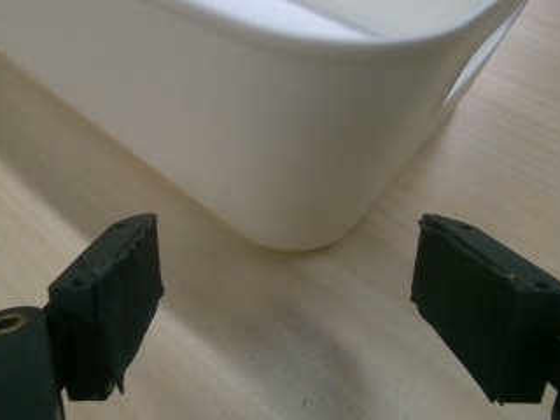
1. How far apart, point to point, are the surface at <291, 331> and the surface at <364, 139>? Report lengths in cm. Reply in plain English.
The surface at <291, 331> and the surface at <364, 139> sit about 7.4 cm from each other.
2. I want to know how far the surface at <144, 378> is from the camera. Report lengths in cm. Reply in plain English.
As far as I can tell, the surface at <144, 378> is 12.2 cm from the camera.
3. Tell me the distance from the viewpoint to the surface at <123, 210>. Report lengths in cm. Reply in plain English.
The distance from the camera to the surface at <123, 210> is 15.8 cm.
